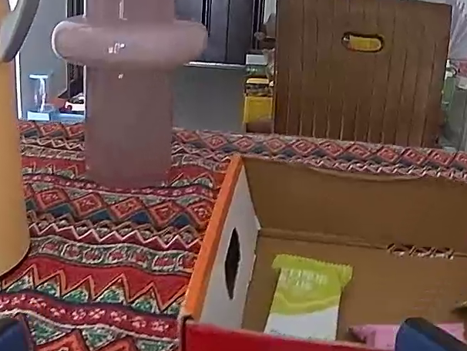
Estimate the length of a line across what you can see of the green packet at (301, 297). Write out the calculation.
True span ≈ 4.4 cm
Edge pixels: (274, 293), (341, 303)
Apparent span = √((341 − 274)² + (303 − 293)²) = 68 px
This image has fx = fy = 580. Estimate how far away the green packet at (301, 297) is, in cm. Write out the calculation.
Depth = focal length × true span / apparent span = 580 × 4.4 / 68 = 37.5 cm
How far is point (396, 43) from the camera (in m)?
1.199
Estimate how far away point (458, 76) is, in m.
2.010
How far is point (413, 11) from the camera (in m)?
1.180
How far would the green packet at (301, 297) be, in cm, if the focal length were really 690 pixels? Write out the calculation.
Depth = focal length × true span / apparent span = 690 × 4.4 / 68 = 44.6 cm
